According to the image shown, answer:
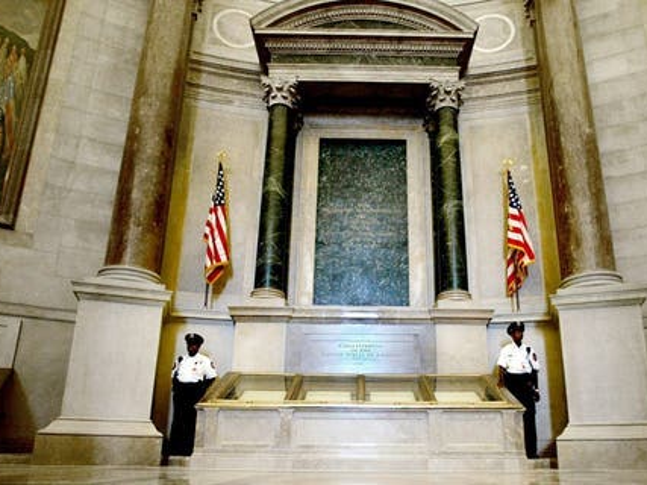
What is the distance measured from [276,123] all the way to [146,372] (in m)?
4.72

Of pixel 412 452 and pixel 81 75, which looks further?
pixel 81 75

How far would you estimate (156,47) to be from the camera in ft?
29.1

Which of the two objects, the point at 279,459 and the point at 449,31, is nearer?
the point at 279,459

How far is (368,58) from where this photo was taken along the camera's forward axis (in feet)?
32.7

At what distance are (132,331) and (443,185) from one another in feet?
17.2

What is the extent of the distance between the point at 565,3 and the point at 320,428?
755cm

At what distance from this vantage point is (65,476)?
12.3 ft

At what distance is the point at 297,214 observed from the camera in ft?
33.1

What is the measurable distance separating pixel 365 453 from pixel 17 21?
27.4 feet

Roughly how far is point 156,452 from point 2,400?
268 cm

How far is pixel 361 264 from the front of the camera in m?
9.77

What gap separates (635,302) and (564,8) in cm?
505

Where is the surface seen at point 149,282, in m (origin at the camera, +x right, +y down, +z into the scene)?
(-2.16, 0.50, 7.41)

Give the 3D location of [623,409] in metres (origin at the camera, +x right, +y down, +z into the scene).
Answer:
(3.39, 1.89, 6.33)

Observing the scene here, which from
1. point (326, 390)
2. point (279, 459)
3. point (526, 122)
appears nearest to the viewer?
point (279, 459)

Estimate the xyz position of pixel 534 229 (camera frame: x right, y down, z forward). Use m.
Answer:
(3.48, -0.21, 9.34)

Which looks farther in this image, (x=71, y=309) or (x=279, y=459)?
(x=71, y=309)

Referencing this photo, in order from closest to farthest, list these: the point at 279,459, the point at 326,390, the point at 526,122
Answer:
1. the point at 279,459
2. the point at 326,390
3. the point at 526,122

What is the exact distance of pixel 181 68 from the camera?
356 inches

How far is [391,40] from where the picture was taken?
9.86 metres

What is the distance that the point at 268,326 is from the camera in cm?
867

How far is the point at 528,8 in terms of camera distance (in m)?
10.2
